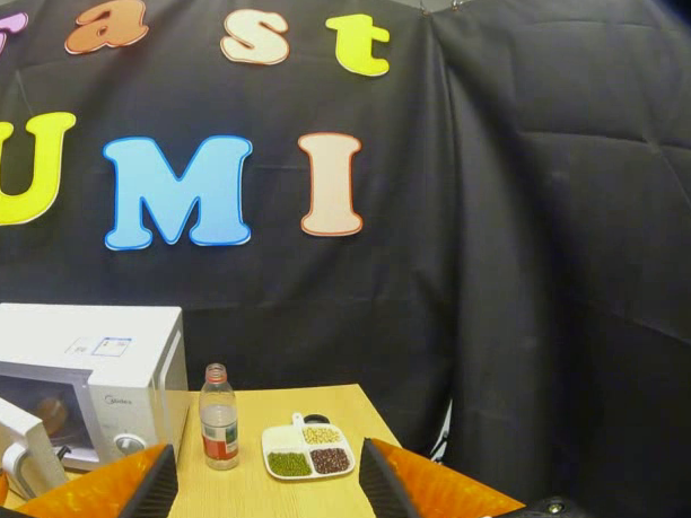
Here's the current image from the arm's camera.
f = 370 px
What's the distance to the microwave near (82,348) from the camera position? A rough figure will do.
It's roughly 39 cm from the lens.
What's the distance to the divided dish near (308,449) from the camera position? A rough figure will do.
It's roughly 55 cm from the lens.
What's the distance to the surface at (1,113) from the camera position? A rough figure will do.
It's roughly 52 cm from the lens.
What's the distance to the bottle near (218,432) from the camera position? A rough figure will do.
It's roughly 45 cm from the lens.
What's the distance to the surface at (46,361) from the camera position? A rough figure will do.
It's roughly 33 cm from the lens.
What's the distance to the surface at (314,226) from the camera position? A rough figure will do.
It's roughly 90 cm from the lens.
